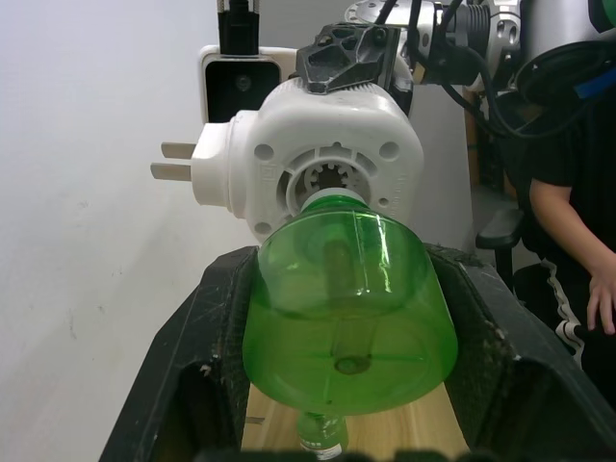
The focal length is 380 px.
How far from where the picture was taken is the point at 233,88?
19.6cm

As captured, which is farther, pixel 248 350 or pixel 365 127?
pixel 365 127

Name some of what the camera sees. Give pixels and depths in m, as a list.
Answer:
- seated person [577,241]: 0.828 m

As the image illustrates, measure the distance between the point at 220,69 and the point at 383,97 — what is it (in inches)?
4.29

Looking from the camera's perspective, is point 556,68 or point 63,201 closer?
point 556,68

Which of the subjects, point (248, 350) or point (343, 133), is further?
point (343, 133)

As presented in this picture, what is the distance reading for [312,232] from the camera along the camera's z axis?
81 mm

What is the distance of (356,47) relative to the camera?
5.01 inches

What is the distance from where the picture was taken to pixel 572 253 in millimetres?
840

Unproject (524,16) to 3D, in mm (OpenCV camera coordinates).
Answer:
(148, -141, 252)

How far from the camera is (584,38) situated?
9.11 inches

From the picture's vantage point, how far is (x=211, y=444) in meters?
0.065

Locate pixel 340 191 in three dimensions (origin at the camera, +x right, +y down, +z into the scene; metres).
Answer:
(0.010, -0.010, 0.108)

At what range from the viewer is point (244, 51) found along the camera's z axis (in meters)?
0.193

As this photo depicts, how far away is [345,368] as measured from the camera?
7.5 centimetres

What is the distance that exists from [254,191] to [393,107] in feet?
0.159

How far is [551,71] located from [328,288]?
26.4 cm
